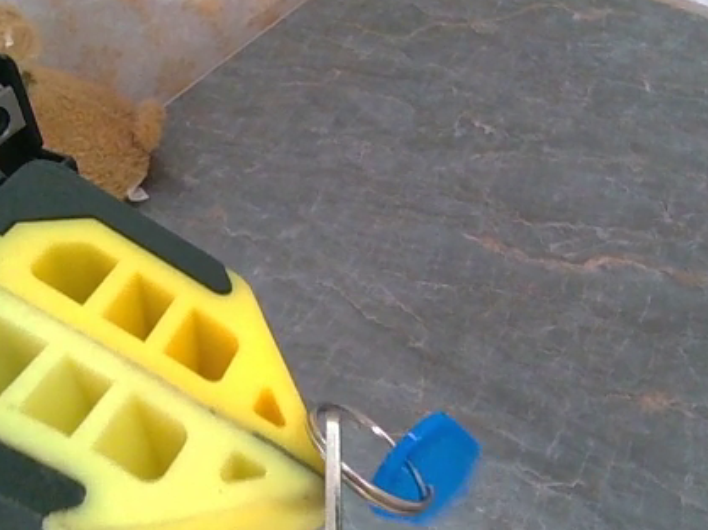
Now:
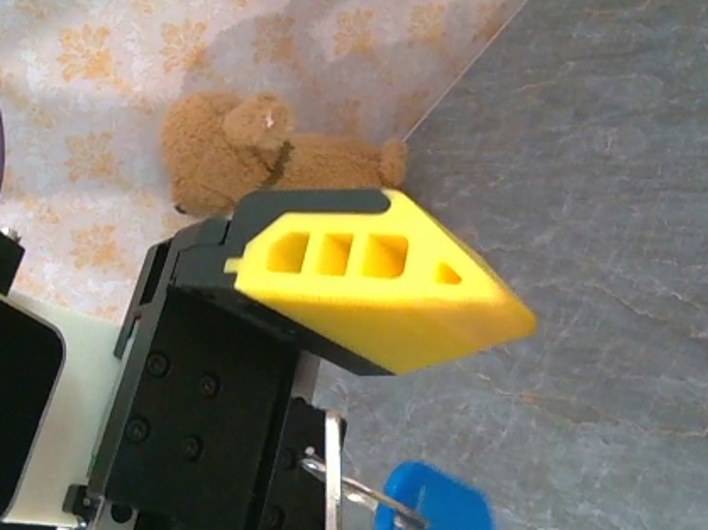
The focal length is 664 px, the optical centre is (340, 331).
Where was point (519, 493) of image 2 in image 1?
hidden
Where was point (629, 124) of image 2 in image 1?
[381, 141]
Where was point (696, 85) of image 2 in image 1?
[441, 120]
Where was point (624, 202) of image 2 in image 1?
[367, 212]
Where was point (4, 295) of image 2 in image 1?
moved
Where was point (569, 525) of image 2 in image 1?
hidden
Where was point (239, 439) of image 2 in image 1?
moved
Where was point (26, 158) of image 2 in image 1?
out of view
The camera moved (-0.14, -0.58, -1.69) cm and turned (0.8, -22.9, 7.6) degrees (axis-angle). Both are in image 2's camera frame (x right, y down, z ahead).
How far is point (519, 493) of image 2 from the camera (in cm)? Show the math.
In image 1: hidden, so can't triangulate
Estimated depth ≈ 45.7 cm
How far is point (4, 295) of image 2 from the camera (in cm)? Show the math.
In image 1: it moved, so can't triangulate
Estimated depth ≈ 13.3 cm
